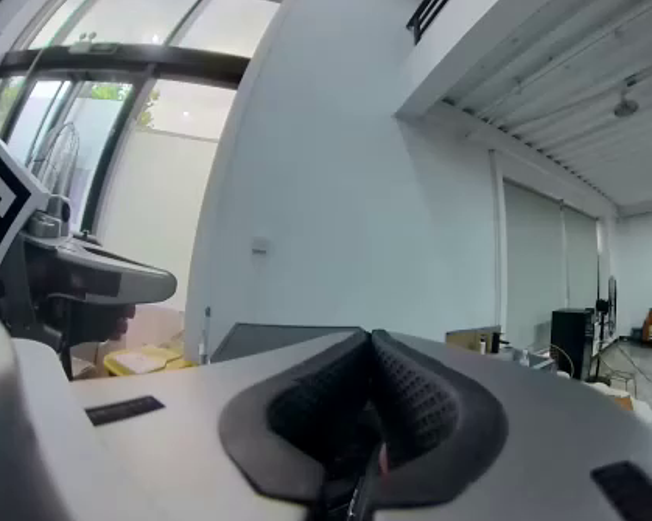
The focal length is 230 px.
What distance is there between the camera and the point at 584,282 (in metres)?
2.57

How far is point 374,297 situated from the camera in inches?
62.54

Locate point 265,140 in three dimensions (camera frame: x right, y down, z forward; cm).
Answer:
(-42.8, -77.7, 144.2)

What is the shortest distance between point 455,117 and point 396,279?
1.60 m

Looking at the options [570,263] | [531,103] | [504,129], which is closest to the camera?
[531,103]

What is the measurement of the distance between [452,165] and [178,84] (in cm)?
259.2

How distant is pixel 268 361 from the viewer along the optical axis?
0.09 metres

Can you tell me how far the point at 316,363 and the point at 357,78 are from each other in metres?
2.13

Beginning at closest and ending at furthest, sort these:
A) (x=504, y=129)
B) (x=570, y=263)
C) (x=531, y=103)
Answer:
(x=531, y=103) → (x=504, y=129) → (x=570, y=263)

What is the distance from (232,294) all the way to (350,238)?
2.657 feet

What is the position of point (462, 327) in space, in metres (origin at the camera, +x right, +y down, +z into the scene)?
(1.100, 0.594, 1.753)

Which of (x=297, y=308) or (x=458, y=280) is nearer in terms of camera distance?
(x=297, y=308)

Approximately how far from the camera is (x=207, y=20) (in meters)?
1.59

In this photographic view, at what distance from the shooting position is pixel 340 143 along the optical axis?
154.0 centimetres

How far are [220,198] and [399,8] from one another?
287.0 cm

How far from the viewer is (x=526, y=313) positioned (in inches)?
85.52

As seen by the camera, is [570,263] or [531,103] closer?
[531,103]

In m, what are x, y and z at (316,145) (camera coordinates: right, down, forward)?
(-0.084, -0.786, 1.507)

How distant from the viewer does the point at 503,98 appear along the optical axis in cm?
137.8

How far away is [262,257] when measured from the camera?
1443mm

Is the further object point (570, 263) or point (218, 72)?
point (570, 263)

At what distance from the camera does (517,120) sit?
1.59 meters

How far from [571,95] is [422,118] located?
4.700 ft
